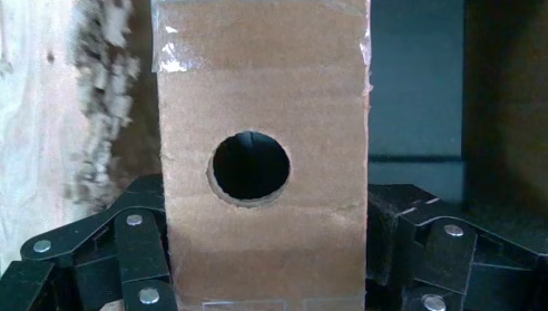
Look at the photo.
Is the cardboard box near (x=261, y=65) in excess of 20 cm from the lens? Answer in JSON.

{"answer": false}

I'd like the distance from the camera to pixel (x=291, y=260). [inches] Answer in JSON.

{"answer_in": 4.9}

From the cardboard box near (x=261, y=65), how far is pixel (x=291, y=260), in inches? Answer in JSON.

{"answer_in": 2.0}

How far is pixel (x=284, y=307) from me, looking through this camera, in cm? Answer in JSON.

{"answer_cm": 12.8}

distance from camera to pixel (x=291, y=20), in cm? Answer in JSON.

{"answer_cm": 11.3}

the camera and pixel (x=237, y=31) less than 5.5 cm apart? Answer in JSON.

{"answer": false}

